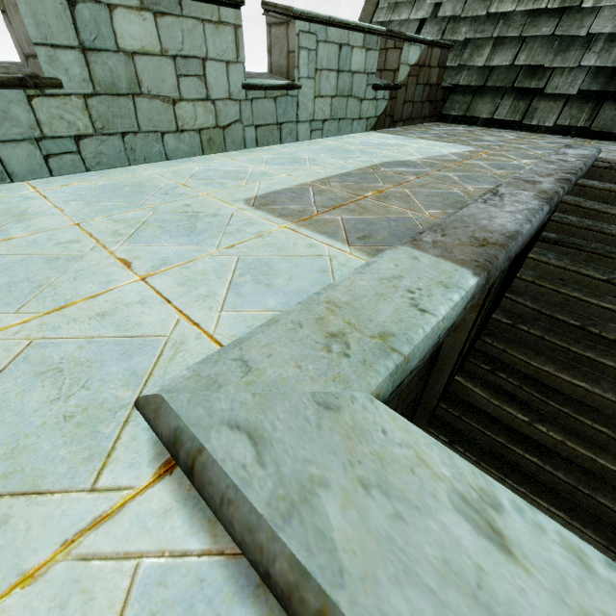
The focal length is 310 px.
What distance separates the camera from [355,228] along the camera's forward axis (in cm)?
233

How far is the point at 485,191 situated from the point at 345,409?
3274mm

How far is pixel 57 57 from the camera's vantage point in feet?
9.28

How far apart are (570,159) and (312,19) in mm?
4221

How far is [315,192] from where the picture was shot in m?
3.03

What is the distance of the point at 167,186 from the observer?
3037mm

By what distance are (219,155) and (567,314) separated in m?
5.41

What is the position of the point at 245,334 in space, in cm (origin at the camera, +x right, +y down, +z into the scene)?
(-25, 11, 123)

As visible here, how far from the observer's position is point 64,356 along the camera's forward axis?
3.96 feet

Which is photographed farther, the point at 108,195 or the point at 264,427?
the point at 108,195

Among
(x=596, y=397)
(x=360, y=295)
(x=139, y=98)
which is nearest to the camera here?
(x=360, y=295)

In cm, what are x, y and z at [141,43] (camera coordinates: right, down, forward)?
(-175, -277, 322)

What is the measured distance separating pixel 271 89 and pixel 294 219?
3337 millimetres

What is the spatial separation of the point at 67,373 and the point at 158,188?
2376mm

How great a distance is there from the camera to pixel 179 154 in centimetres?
397

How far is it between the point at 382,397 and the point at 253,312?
0.70 metres

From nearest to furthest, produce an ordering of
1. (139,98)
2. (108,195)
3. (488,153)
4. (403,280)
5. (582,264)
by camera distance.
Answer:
(403,280) → (108,195) → (139,98) → (582,264) → (488,153)

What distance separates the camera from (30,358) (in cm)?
119

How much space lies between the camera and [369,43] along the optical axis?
218 inches

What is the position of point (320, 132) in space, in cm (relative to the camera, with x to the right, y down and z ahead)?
(22, -319, 560)

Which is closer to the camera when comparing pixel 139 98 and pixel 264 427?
pixel 264 427

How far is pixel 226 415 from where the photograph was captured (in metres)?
0.92

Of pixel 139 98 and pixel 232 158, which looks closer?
pixel 139 98
